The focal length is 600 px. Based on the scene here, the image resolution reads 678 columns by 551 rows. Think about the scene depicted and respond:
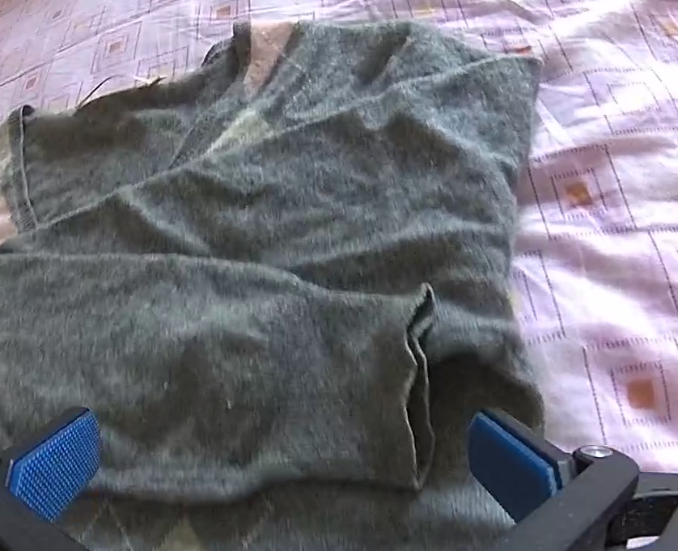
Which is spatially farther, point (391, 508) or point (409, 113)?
point (409, 113)

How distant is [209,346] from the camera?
23.6 centimetres

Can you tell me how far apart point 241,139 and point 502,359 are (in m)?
0.165

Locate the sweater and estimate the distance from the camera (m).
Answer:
[200,248], 0.265 m

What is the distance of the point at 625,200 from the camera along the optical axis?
0.741ft

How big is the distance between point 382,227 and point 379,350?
2.00 inches

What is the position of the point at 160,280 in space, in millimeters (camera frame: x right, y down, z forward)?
(-79, 2, 261)

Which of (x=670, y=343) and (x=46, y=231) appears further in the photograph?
(x=46, y=231)

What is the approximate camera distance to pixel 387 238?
0.230 meters

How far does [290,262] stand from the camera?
0.807 feet

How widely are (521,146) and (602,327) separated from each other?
8.0cm

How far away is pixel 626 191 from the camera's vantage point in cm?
22.7

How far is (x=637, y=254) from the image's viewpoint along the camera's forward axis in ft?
0.703

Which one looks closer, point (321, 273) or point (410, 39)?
point (321, 273)

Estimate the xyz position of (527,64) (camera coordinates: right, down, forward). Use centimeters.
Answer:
(8.6, -9.4, 24.9)

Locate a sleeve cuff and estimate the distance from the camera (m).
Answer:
(418,386), 0.207 m

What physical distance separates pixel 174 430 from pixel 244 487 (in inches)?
1.43

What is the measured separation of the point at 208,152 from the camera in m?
0.290

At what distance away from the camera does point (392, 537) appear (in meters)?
0.192
